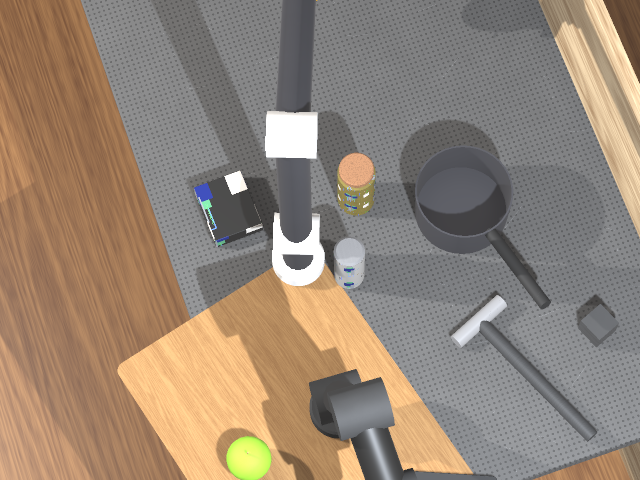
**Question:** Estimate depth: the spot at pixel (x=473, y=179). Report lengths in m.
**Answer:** roughly 3.60 metres

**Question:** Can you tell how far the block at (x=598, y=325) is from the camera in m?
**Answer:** roughly 3.47 metres

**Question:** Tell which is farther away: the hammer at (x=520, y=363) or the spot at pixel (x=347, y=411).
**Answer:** the hammer at (x=520, y=363)

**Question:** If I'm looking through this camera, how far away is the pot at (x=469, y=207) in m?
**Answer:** roughly 3.59 metres

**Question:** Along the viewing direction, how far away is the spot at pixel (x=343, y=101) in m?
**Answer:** roughly 3.66 metres

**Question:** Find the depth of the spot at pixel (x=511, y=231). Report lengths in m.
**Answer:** roughly 3.57 metres

